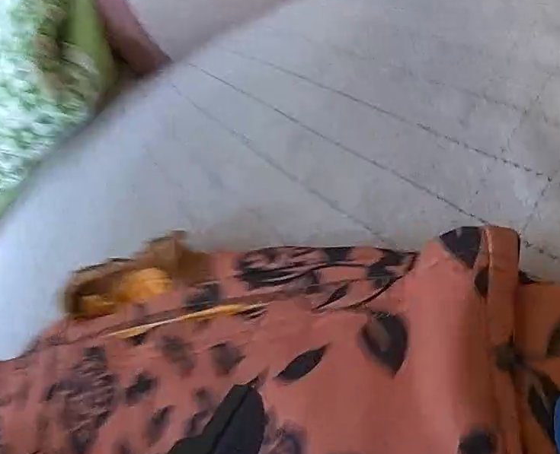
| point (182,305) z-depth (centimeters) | 23.8 |
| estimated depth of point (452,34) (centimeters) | 27.0 |
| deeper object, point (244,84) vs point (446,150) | point (244,84) |
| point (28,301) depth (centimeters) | 41.7 |
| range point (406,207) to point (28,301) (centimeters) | 38.4 |
